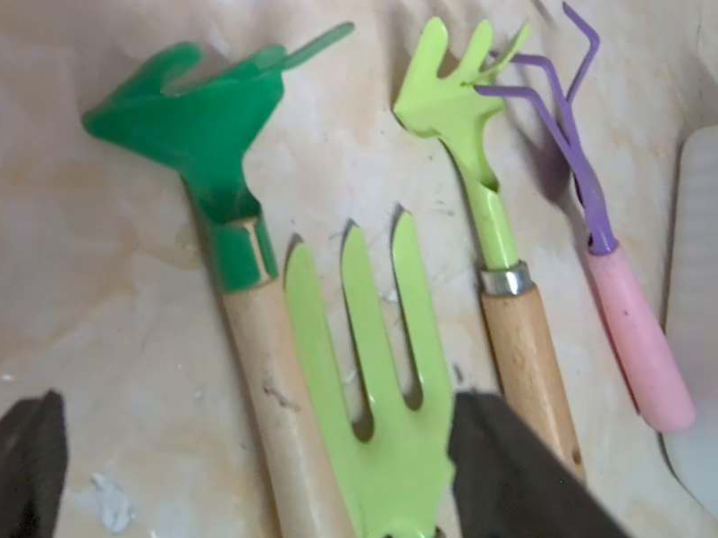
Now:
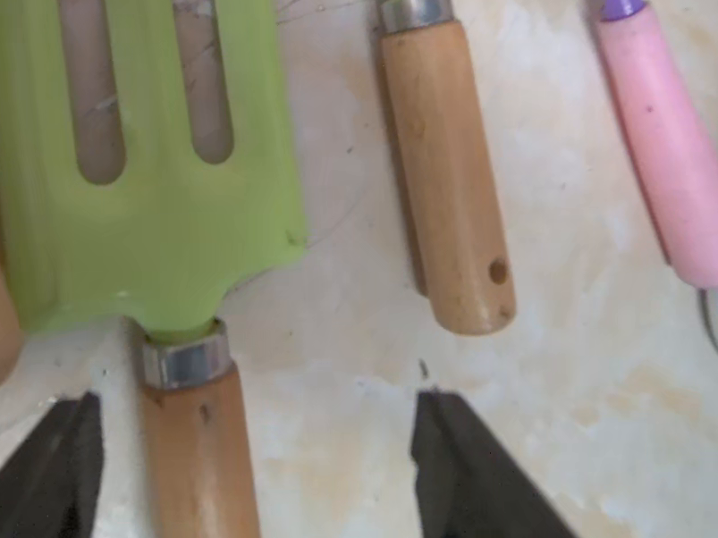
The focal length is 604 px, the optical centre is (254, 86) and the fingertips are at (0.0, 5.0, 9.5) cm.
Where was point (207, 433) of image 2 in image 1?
out of view
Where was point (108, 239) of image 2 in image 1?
[372, 480]
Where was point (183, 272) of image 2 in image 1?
[412, 496]
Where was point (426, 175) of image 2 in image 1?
[528, 393]
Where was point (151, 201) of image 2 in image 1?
[388, 446]
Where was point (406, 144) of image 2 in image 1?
[508, 370]
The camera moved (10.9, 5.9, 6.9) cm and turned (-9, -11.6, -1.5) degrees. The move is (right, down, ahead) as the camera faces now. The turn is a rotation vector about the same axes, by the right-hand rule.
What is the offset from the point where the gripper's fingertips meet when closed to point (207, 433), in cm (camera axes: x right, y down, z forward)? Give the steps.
In image 1: out of view, so can't triangulate
Depth ≈ 13.0 cm
Right of the camera ≈ -1.0 cm
Down from the camera ≈ 7.0 cm
Offset = (right, down, depth) - fingertips = (-1.0, 7.0, 13.0) - (0.0, 5.0, 9.5) = (-1.0, 2.0, 3.5) cm
If I closed now, would that point be between the fingertips? no
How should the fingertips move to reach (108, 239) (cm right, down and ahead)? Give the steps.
In image 1: (372, 480)
Lens distortion: small
Corrected for the turn = (372, 480) rotated by (9, 11.6, 1.5) degrees = (481, 378)
Parallax in x = 481 - 108 = 373 px
Pixels from centre = 481 - 254 = 227 px
Depth = (focal length × move right - pixels from centre × move ahead) / parallax = (604 × 10.9 - 227 × 6.9) / 373 = (6583.6 - 1566.3) / 373 = 5017.3 / 373 = 13.5 cm
Right of the camera ≈ -3.2 cm
Down from the camera ≈ 3.2 cm
Offset = (right, down, depth) - fingertips = (-3.2, 3.2, 13.5) - (0.0, 5.0, 9.5) = (-3.2, -1.8, 4.0) cm
If I closed now, would that point be between the fingertips? no
